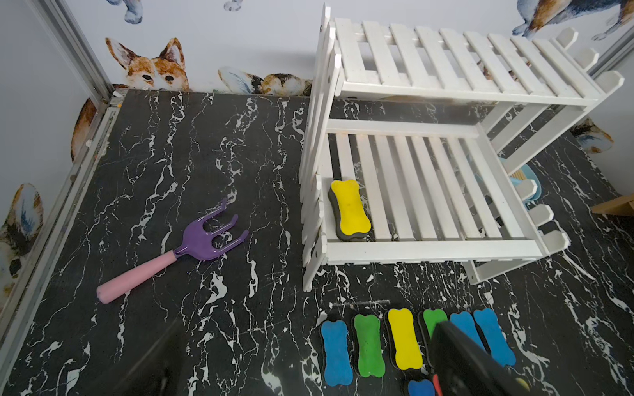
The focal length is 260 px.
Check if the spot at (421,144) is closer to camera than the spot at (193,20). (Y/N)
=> Y
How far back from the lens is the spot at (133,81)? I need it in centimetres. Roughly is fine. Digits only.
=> 57
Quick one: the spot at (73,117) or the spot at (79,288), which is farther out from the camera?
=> spot at (73,117)
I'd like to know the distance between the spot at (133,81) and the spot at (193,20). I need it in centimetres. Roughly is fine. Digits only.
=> 21
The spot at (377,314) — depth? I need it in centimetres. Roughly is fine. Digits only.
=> 41
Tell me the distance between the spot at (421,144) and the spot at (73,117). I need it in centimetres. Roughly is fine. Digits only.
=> 65
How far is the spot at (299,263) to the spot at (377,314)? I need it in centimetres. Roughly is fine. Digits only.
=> 14
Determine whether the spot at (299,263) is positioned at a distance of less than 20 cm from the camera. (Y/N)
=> N
